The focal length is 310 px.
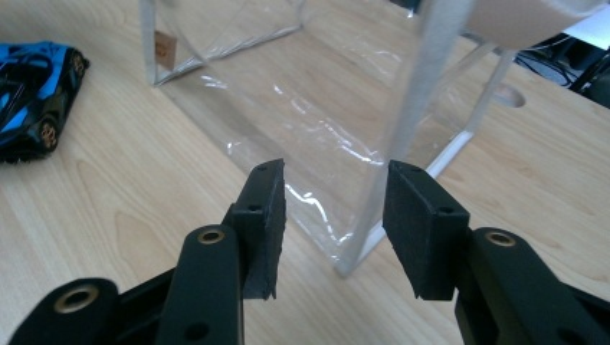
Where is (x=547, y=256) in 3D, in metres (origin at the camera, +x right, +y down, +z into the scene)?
(0.181, 0.063, 0.231)

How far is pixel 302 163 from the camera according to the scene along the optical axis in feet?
0.844

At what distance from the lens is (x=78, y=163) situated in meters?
0.230

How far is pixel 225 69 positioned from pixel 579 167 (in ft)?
1.182

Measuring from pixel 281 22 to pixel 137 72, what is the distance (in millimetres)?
192

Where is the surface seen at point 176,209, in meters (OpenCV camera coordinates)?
(-0.089, 0.026, 0.217)

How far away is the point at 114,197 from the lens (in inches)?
8.50

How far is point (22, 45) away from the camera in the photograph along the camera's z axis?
10.62 inches

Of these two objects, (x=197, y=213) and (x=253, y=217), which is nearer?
(x=253, y=217)

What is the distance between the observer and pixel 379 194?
0.171 meters

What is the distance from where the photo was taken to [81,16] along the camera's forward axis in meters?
0.352

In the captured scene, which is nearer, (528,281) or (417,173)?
(528,281)

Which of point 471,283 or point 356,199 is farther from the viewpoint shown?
point 356,199

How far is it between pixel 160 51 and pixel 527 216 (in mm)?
333

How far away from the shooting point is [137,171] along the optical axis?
0.232 m

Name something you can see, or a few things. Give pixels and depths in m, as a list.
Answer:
- car (35, 86): 0.242 m
- bag (288, 92): 0.312 m

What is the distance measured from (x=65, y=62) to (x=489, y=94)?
0.367 meters

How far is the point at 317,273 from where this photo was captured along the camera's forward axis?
0.657ft
